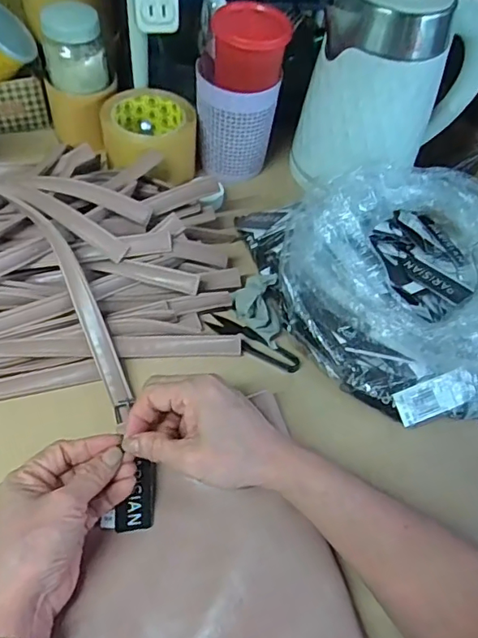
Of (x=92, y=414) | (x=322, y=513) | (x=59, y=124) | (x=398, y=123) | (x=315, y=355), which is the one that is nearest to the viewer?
(x=322, y=513)

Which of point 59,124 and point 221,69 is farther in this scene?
point 59,124

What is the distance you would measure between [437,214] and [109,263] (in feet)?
1.136

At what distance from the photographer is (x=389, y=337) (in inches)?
16.06

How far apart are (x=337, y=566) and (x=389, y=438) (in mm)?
137

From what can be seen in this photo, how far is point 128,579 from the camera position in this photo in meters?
0.349

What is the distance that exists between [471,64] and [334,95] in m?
0.170

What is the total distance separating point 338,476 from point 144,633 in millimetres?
166

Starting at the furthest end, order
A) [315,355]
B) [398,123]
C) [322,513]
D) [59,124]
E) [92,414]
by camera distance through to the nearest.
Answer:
[59,124] → [398,123] → [315,355] → [92,414] → [322,513]

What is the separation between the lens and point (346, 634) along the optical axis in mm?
337

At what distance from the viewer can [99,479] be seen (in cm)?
35.6

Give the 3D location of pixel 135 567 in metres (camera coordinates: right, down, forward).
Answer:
(-0.072, 0.174, 0.354)

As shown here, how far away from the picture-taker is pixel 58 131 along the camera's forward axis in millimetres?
639

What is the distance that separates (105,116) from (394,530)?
49.4 centimetres

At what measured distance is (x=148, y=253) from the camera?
0.490 m

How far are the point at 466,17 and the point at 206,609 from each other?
59.2 centimetres

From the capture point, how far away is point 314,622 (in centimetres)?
33.7

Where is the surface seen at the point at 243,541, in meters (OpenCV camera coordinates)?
(0.004, 0.159, 0.361)

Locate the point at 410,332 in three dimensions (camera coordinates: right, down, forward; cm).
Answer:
(13.7, 1.1, 40.7)

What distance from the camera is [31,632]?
294mm

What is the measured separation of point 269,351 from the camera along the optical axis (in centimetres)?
49.2

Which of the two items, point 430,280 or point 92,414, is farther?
point 430,280

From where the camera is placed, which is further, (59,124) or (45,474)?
(59,124)
